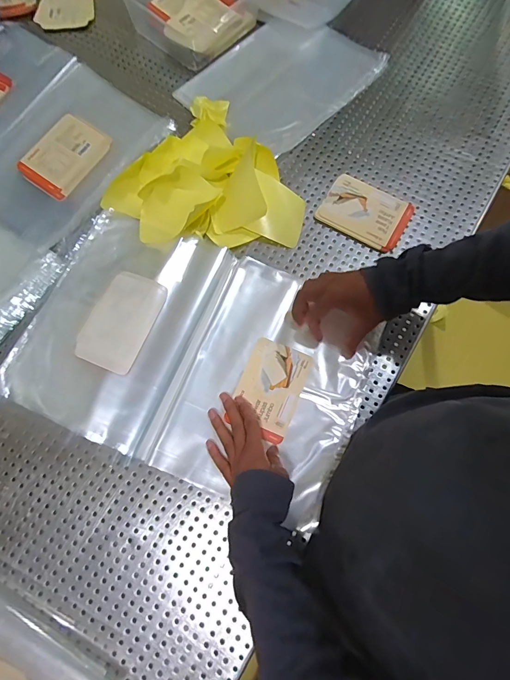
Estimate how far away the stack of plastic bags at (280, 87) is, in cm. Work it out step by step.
Edge pixels: (174, 96), (386, 56)
True span: about 38.1 cm
Span in the image = sqrt((386 - 174)^2 + (96 - 56)^2) = 216 px
Focal length: about 370 px
Distance from the camera = focal length * true span / span in the image = 370 * 38.1 / 216 = 65.3 cm
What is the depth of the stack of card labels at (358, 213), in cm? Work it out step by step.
Edge pixels: (327, 194), (403, 232)
True span: about 13.6 cm
Span in the image = sqrt((403 - 327)^2 + (232 - 194)^2) = 85 px
Distance from the camera = focal length * true span / span in the image = 370 * 13.6 / 85 = 59.2 cm
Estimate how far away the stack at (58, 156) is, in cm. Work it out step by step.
Edge pixels: (93, 126), (37, 187)
True span: about 13.7 cm
Span in the image = sqrt((93 - 37)^2 + (187 - 126)^2) = 83 px
Distance from the camera = focal length * true span / span in the image = 370 * 13.7 / 83 = 61.1 cm
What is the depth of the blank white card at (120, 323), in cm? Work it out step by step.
Edge pixels: (142, 276), (96, 366)
True span: about 13.9 cm
Span in the image = sqrt((142 - 96)^2 + (366 - 276)^2) = 101 px
Distance from the camera = focal length * true span / span in the image = 370 * 13.9 / 101 = 50.9 cm
